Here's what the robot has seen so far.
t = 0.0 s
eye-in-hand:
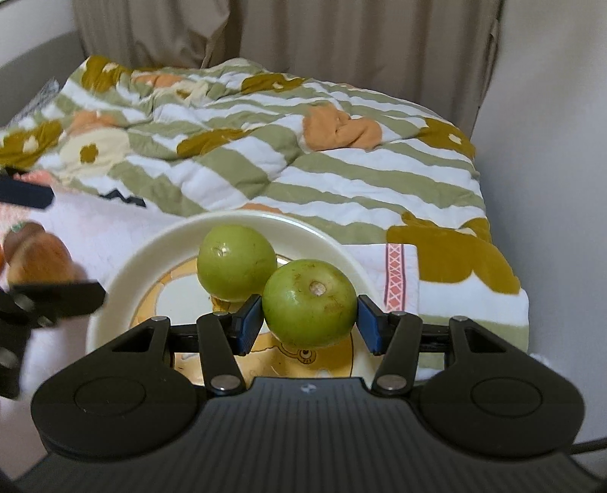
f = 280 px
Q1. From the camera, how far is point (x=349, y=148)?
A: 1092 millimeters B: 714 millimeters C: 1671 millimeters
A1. B

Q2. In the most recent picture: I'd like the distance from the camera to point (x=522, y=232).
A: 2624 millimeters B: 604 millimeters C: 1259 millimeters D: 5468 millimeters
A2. B

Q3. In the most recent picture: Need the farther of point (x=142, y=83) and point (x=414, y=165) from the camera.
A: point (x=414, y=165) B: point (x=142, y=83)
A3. B

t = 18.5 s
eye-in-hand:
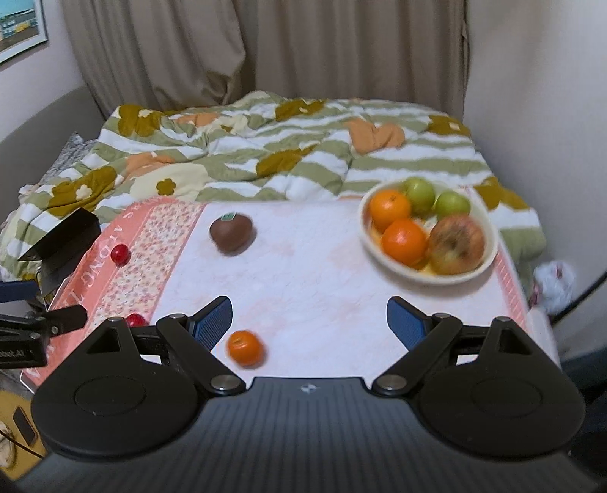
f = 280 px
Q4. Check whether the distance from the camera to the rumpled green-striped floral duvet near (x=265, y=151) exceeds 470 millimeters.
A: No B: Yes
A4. B

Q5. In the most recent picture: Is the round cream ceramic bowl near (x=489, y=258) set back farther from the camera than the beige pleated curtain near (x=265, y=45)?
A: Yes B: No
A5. B

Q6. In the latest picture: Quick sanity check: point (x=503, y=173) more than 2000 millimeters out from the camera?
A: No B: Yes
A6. A

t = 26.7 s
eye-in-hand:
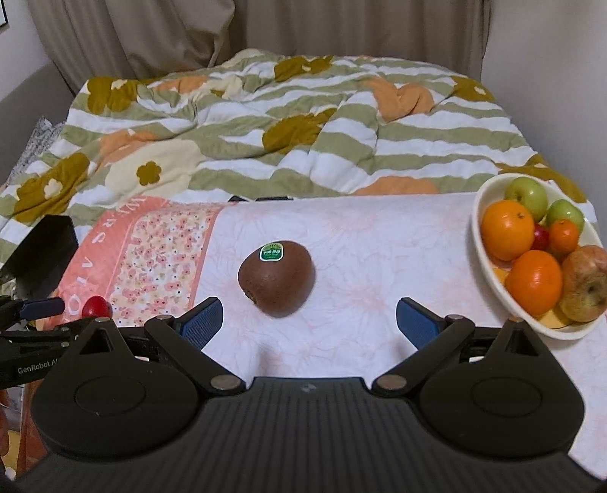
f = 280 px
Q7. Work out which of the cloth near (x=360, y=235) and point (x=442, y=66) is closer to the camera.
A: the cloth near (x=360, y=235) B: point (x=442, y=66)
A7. A

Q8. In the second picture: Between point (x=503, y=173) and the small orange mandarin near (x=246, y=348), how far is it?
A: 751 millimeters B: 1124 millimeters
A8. B

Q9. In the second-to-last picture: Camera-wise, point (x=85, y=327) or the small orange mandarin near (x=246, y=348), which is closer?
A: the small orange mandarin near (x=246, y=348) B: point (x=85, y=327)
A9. A

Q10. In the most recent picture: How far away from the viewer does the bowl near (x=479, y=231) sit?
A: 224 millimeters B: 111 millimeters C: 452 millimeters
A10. A

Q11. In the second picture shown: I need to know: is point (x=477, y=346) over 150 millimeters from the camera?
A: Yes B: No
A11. B

